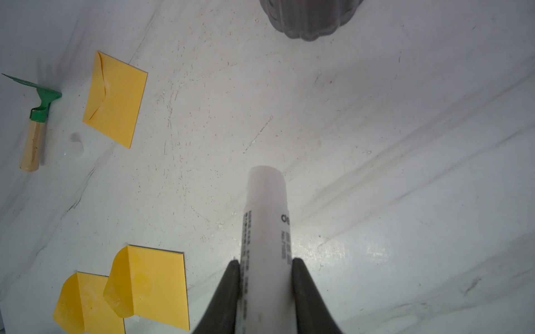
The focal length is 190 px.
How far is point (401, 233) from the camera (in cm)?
18.5
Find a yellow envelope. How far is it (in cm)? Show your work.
Pixel: (118, 80)
Opposite edges: (105, 134), (122, 62)
Span in the image = √((122 − 105)² + (134 − 62)²) = 74 px
True span ≈ 10.9 cm
Depth = focal length × true span / span in the image = 190 × 10.9 / 74 = 28.0 cm
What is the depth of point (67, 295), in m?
0.352
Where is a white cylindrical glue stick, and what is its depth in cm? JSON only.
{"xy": [266, 304], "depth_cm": 6.7}
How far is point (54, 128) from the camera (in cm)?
34.4
